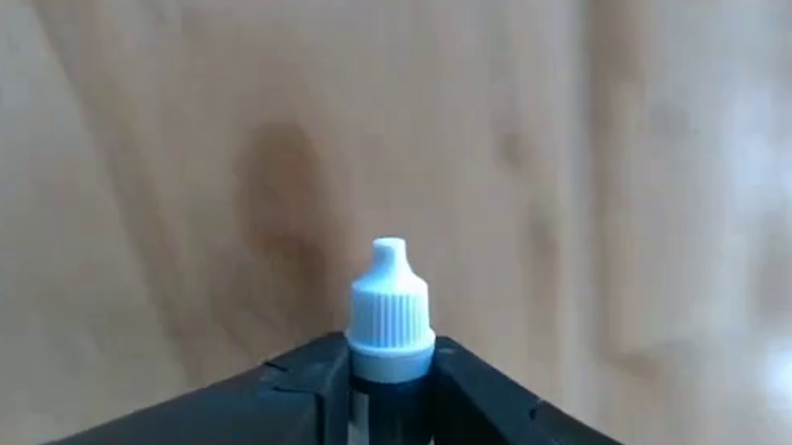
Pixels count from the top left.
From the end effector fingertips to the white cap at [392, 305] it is 2.4 centimeters.
